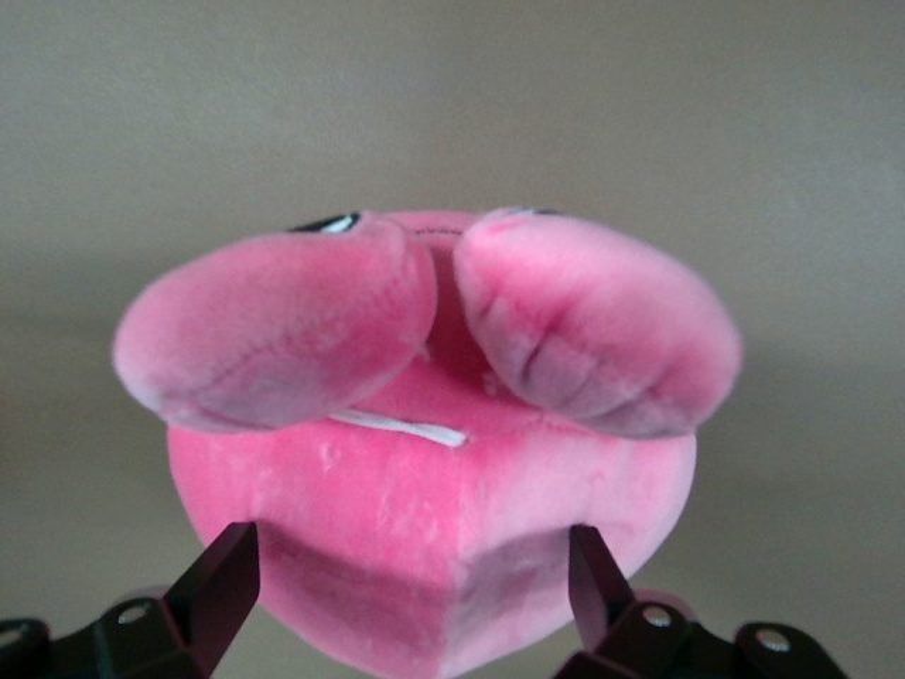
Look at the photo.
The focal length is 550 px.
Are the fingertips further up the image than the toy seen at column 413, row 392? No
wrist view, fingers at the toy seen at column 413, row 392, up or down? Up
